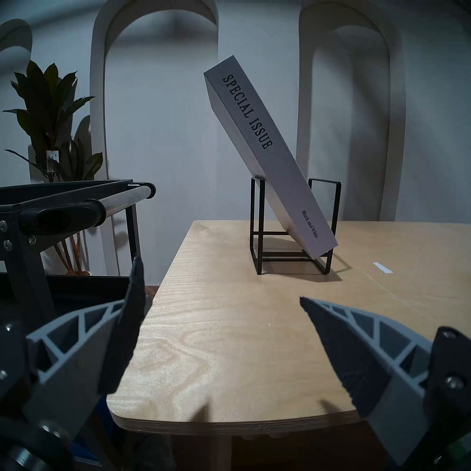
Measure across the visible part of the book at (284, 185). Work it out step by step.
Actual size ≈ 26.9 cm
Endpoints: (213, 66), (325, 253)
Size in the image = √((325 - 213)² + (253 - 66)²) = 218 px
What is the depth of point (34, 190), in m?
0.51
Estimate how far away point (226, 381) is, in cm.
17.2
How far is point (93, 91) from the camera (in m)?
1.32
